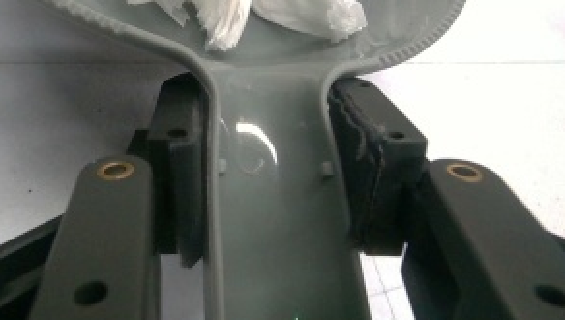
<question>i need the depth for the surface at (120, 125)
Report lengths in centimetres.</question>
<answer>12.6 centimetres</answer>
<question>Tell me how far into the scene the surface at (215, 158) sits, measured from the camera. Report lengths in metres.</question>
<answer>0.088 metres</answer>
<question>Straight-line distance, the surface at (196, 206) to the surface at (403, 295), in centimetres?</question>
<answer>9.5 centimetres</answer>
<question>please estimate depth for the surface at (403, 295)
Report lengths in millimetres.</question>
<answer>148 millimetres</answer>
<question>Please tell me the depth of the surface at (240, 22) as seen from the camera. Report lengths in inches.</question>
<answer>4.6 inches</answer>
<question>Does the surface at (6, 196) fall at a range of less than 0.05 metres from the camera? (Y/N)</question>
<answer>N</answer>
